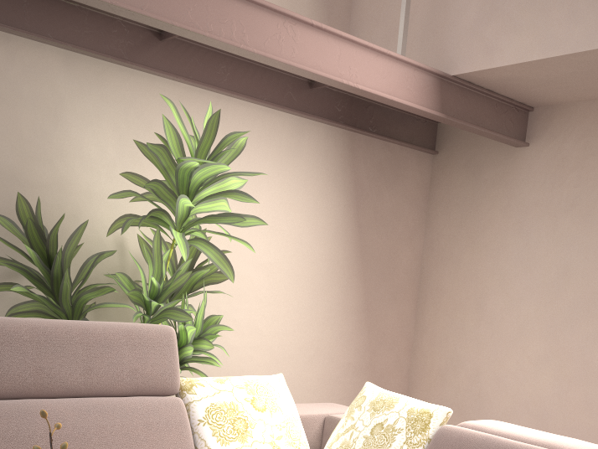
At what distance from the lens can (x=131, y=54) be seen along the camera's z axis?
3767 millimetres

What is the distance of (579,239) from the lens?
4.03 metres

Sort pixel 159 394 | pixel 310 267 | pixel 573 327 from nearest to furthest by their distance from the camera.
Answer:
1. pixel 159 394
2. pixel 573 327
3. pixel 310 267

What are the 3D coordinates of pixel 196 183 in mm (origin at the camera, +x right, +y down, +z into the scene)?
(-401, -150, 3184)

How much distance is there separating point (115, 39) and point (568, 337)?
2630 millimetres

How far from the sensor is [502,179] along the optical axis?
14.8 feet

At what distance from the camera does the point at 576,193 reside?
4.09m

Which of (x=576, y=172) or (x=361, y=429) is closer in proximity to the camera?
(x=361, y=429)

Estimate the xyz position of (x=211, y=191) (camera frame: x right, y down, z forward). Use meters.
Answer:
(-0.36, -0.13, 3.35)

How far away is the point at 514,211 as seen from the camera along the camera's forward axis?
4396 millimetres

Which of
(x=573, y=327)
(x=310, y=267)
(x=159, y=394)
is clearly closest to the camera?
(x=159, y=394)

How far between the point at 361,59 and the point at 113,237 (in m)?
1.39

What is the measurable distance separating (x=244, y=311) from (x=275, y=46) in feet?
4.53

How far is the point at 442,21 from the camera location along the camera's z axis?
162 inches

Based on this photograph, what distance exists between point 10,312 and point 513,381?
8.67ft

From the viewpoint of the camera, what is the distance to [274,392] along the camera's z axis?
2.99 m

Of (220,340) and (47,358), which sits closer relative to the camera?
(47,358)

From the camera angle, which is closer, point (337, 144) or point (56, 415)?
point (56, 415)

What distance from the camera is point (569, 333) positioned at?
13.0 feet

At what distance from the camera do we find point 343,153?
14.9 ft

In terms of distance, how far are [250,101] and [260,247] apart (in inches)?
28.5

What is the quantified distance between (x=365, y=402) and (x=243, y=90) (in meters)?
1.86

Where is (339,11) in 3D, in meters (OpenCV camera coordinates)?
(0.24, -1.15, 4.65)
